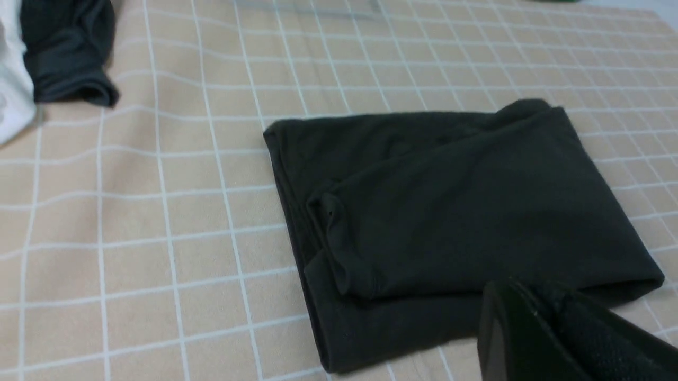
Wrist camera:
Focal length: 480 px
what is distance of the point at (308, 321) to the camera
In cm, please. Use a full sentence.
The camera is separated from the point at (308, 321) by 37.0 cm.
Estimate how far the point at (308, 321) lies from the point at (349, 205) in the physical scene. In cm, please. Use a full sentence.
The segment joining the point at (349, 205) and the point at (308, 321) has a length of 9.9 cm.
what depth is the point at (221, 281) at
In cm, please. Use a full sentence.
Relative to the camera, the point at (221, 281) sits at a depth of 37.1 cm.
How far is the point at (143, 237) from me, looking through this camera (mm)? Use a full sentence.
The point at (143, 237) is at a depth of 375 mm.
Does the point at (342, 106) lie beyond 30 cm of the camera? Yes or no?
yes
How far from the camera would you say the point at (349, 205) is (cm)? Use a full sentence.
From the lens, the point at (349, 205) is about 39.6 cm away.
